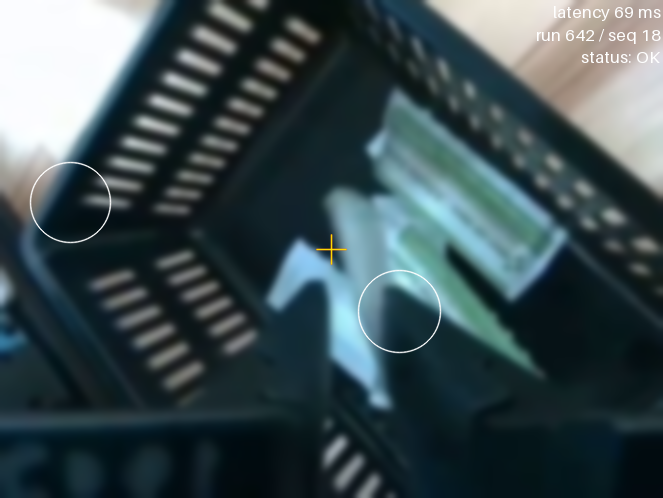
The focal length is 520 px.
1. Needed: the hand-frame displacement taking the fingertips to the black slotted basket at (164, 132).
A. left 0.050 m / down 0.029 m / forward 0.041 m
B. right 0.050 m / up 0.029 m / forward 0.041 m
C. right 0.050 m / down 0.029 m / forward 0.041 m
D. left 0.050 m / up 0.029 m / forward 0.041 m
D. left 0.050 m / up 0.029 m / forward 0.041 m
